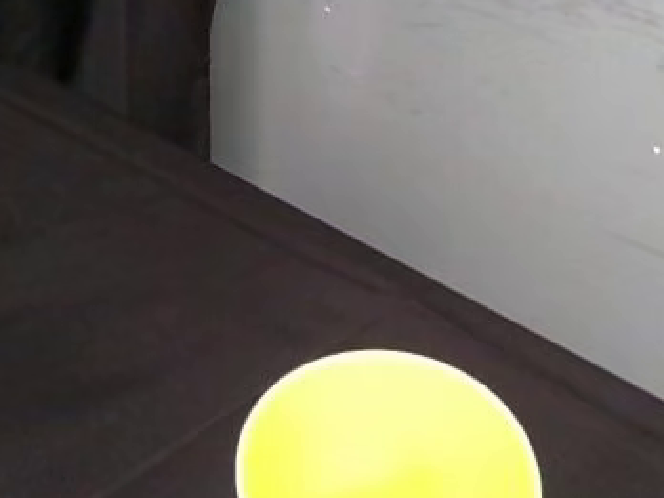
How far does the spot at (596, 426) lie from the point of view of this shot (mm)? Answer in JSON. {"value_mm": 404}
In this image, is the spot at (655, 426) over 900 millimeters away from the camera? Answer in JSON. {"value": false}
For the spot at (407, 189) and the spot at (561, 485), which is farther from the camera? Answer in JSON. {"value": "spot at (407, 189)"}
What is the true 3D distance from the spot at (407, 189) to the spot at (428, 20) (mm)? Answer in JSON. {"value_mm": 186}
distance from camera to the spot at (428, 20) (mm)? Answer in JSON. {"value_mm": 763}
